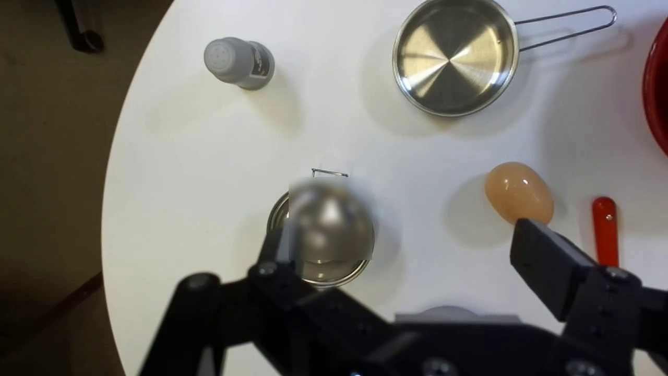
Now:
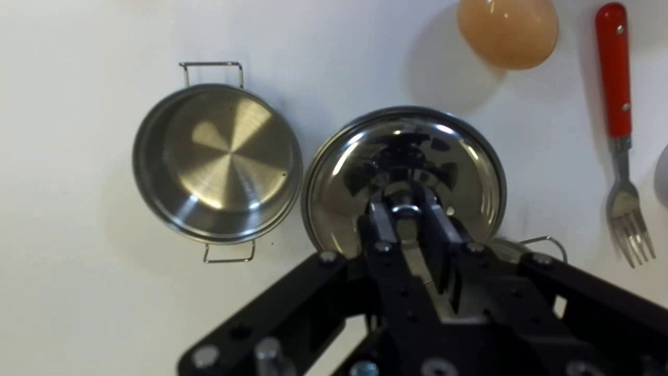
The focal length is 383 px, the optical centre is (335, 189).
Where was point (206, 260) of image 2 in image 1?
hidden
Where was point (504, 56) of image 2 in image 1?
[514, 217]
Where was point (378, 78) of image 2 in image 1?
[430, 206]
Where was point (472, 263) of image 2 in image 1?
on the gripper
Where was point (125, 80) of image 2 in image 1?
[275, 168]
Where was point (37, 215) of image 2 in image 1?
[196, 232]
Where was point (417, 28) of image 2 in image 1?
[463, 182]
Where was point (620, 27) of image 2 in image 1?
[609, 215]
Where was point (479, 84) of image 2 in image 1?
[501, 227]
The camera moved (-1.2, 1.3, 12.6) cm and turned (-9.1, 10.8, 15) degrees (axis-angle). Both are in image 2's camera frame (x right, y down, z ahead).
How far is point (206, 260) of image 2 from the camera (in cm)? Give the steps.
In image 1: hidden, so can't triangulate
Depth ≈ 28.6 cm
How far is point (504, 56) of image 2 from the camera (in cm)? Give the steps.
In image 1: (514, 217)
Lens distortion: small
Without the rotation = (514, 217) rotated by (9.1, -10.8, -15) degrees = (427, 121)
Parallax in x = 427 - 504 = -77 px
Pixels from centre = 427 - 335 = 92 px
Depth = (focal length × move right - pixels from centre × move ahead) / parallax = (383 × (-1.2) - 92 × 12.6) / (-77) = (-459.6 - 1159.2) / (-77) = -1618.8 / (-77) = 21.0 cm
